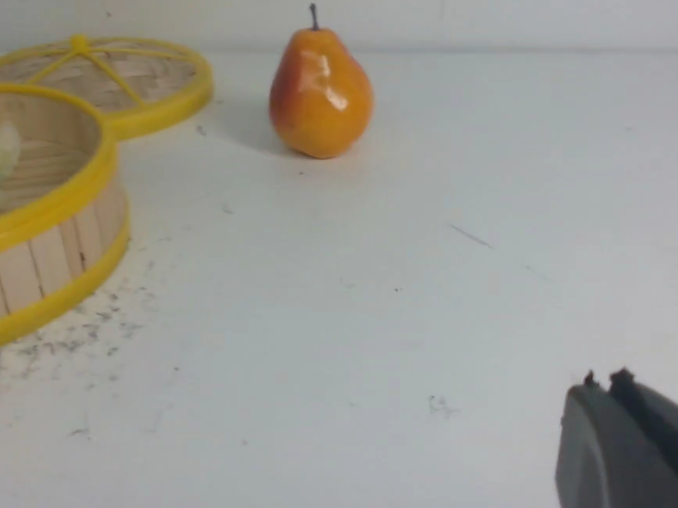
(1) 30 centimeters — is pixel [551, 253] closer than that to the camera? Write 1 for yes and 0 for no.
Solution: 0
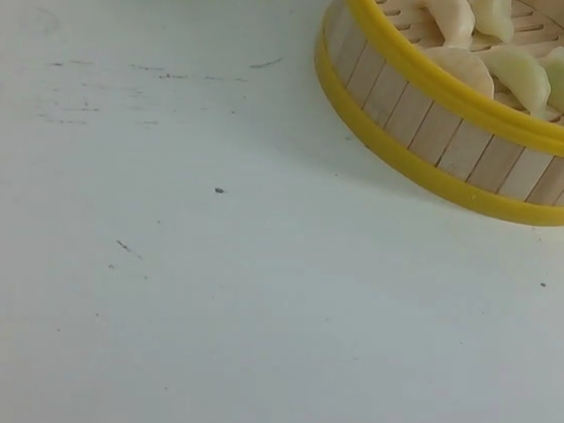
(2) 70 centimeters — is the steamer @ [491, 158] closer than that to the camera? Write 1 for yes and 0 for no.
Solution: 1
